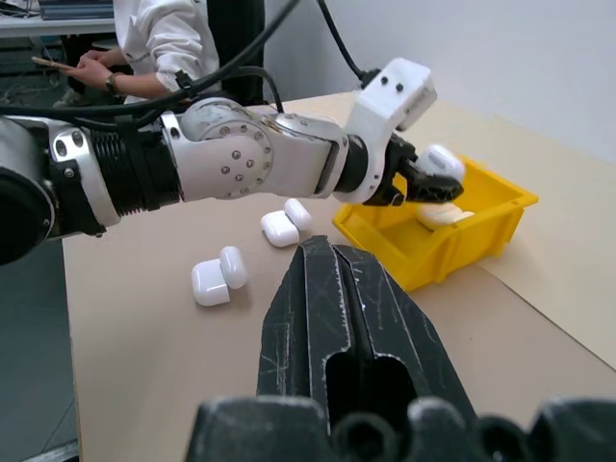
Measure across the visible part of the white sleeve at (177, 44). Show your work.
Real span ≈ 13.3 cm
Edges: (147, 46), (201, 43)
Span in the image = sqrt((201 - 147)^2 + (46 - 43)^2) = 54 px
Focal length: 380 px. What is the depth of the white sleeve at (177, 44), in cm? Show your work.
Distance from the camera = focal length * real span / span in the image = 380 * 13.3 / 54 = 93.6 cm
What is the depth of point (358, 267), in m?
0.077
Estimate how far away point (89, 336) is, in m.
0.310
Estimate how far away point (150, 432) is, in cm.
25.3
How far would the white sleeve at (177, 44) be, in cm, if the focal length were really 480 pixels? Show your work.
Distance from the camera = focal length * real span / span in the image = 480 * 13.3 / 54 = 118.2 cm
